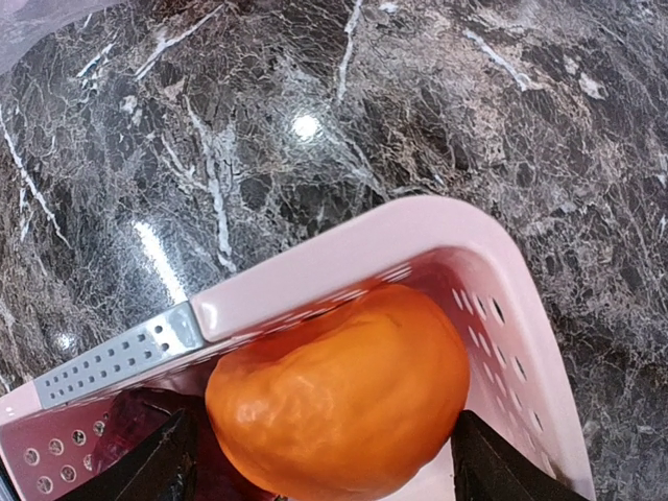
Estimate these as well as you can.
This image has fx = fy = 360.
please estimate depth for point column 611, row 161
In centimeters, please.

12.5 cm.

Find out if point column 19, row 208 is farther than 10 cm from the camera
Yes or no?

Yes.

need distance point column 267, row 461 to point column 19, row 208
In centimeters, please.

28.0 cm.

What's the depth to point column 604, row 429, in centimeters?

11.8 cm.

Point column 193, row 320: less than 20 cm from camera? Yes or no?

Yes.

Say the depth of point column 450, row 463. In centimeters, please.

13.2 cm.

